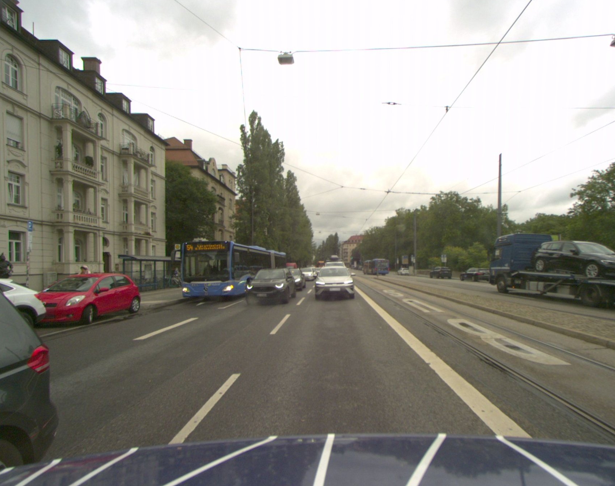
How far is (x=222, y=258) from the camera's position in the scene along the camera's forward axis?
16.0 metres

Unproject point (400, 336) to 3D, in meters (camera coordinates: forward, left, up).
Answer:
(7.22, -2.16, -2.14)

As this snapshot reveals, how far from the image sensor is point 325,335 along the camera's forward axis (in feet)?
25.2

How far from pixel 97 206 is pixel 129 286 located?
64.9 feet

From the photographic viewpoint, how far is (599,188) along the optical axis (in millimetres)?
45498

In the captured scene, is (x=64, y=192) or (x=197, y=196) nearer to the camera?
(x=64, y=192)

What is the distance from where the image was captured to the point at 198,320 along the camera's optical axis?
1115 centimetres

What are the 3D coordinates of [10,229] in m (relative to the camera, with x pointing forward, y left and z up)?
(22.56, 18.76, 0.75)

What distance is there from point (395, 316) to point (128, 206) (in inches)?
1225

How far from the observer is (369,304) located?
13.0 metres

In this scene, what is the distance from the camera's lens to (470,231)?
7305 centimetres

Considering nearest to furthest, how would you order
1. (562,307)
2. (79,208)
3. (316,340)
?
(316,340)
(562,307)
(79,208)

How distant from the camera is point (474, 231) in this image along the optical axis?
72118mm

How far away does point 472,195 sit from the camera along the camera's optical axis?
224ft

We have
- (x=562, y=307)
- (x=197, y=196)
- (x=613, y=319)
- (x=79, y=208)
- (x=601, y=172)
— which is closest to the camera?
(x=613, y=319)

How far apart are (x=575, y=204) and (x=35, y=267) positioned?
7134 cm

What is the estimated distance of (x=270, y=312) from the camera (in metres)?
11.9

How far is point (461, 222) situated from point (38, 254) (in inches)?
3017

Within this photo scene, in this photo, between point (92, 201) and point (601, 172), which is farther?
point (601, 172)

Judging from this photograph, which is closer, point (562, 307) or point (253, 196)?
point (562, 307)

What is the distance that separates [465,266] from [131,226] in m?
40.8

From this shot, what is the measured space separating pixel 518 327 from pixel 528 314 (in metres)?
1.60

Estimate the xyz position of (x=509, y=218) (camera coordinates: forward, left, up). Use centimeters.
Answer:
(6944, -4439, 524)
